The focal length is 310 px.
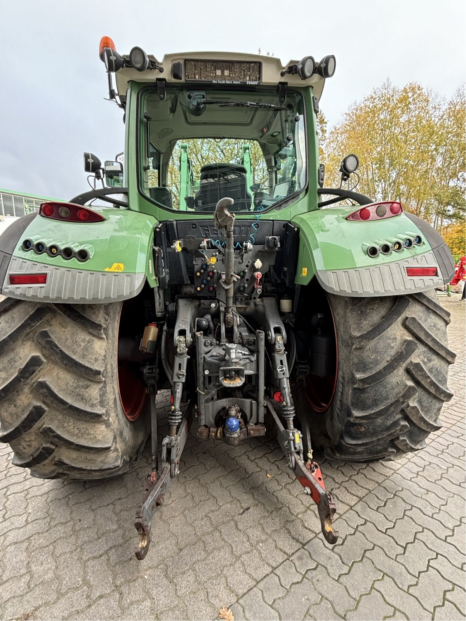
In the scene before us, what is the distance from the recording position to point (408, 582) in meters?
1.48

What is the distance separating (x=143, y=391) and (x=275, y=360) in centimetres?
115

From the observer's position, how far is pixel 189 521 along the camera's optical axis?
5.89ft

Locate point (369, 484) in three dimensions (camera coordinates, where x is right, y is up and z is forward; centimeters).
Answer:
(92, -117, 210)

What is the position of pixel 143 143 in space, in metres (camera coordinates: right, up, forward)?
(-0.67, 1.25, 2.33)

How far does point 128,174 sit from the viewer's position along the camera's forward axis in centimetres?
226

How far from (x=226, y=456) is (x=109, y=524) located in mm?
889

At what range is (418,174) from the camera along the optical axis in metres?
16.6

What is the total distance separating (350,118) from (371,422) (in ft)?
68.2

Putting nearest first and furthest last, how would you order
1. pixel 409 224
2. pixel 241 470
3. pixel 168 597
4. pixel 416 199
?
pixel 168 597 < pixel 409 224 < pixel 241 470 < pixel 416 199

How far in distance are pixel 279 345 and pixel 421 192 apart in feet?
61.1

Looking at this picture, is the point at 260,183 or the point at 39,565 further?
the point at 260,183

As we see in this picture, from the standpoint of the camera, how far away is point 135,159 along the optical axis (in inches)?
89.4

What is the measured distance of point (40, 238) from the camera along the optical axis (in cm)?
144

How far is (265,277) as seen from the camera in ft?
7.39

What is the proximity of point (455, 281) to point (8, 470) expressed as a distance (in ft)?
52.0

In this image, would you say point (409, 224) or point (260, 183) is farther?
point (260, 183)

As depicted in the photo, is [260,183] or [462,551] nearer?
[462,551]

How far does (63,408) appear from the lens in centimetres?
145

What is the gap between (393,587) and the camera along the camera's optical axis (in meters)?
1.45

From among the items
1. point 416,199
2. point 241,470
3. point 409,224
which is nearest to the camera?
point 409,224

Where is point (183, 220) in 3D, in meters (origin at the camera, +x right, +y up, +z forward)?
(-0.33, 0.60, 2.08)

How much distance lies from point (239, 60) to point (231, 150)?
60 centimetres
